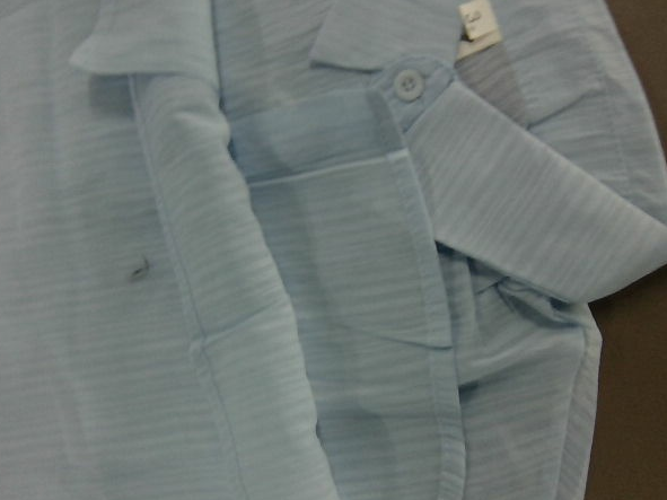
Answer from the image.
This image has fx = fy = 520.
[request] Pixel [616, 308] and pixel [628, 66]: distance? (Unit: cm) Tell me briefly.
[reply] Looks like 9.3cm.
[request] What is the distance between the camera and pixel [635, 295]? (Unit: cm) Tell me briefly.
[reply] Estimated at 19.2cm.
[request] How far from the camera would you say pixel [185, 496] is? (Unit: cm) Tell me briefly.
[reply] Around 22.1cm.
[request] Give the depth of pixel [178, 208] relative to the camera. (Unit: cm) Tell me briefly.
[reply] About 23.0cm from the camera.
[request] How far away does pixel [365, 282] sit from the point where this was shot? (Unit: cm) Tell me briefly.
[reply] I'd say 21.2cm.
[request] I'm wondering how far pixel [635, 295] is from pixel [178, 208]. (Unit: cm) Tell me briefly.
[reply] Around 18.8cm, point to point.
